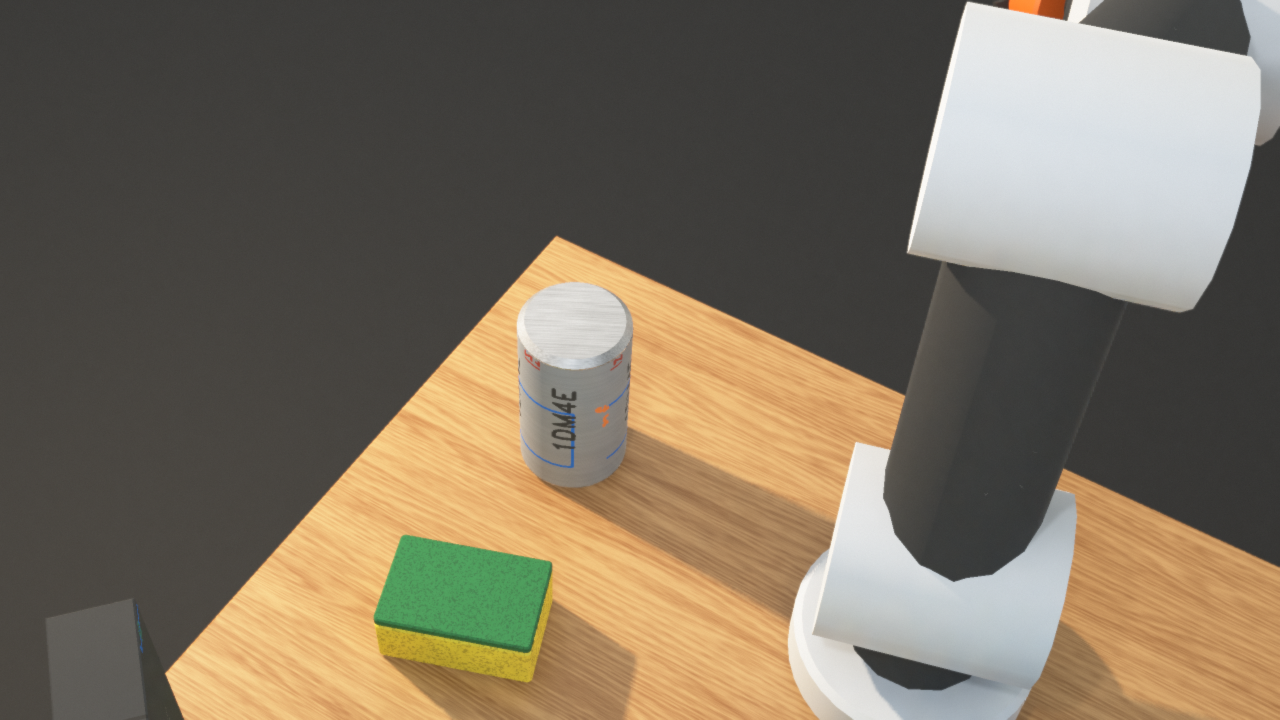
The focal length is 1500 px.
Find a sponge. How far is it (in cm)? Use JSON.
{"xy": [464, 608], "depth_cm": 82.2}
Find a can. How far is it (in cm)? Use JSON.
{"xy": [574, 383], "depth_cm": 84.3}
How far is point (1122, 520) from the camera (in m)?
0.928
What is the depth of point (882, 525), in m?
0.740
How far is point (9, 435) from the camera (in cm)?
188.1
